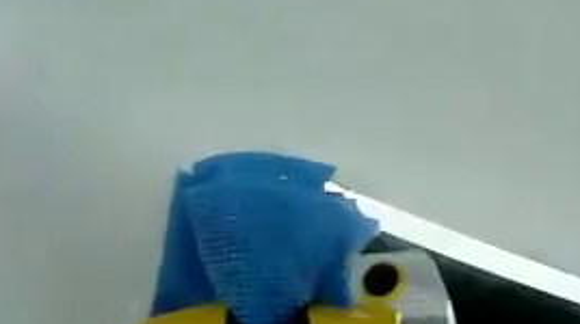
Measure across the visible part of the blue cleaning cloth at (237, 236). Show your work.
True span ~ 4.7 cm
Edge pixels: (169, 212), (344, 275)
Span in the image = sqrt((344 - 169)**2 + (275 - 212)**2) = 186 px
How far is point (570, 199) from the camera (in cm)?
11.7
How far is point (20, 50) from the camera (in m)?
0.209
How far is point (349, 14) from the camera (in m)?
0.164
